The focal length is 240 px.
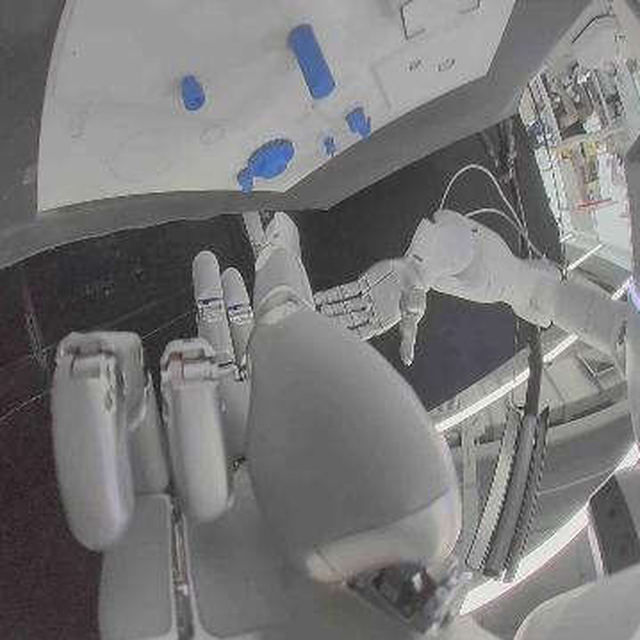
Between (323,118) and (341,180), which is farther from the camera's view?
(341,180)

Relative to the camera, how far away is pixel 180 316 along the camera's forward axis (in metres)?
0.718

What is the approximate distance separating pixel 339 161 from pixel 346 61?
26.3 cm

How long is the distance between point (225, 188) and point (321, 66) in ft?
0.775

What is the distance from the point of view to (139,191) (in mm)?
194

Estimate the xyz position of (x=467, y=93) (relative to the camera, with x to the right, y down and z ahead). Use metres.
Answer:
(0.250, -0.296, 0.287)

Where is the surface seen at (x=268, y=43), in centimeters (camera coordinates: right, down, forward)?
(-3.1, -14.0, 11.1)

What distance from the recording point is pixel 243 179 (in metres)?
0.275

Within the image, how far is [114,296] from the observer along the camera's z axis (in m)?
0.550

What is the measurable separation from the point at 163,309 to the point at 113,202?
57.7 centimetres

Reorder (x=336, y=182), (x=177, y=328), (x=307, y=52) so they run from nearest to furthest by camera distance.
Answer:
(x=307, y=52) → (x=336, y=182) → (x=177, y=328)

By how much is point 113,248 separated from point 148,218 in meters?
0.498

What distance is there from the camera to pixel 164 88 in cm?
10.3

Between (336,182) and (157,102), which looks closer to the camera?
(157,102)

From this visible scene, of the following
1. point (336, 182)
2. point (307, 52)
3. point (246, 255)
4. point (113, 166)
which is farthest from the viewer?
point (246, 255)

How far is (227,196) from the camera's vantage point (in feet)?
1.100

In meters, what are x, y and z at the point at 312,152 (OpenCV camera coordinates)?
(-0.009, -0.201, 0.328)

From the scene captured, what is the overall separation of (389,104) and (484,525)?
0.663 m

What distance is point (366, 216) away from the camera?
905mm

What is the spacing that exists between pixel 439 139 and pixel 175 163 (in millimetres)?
614

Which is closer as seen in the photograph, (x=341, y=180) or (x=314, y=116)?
(x=314, y=116)

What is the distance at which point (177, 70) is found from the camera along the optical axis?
95 millimetres

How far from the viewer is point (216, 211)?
36.5 centimetres
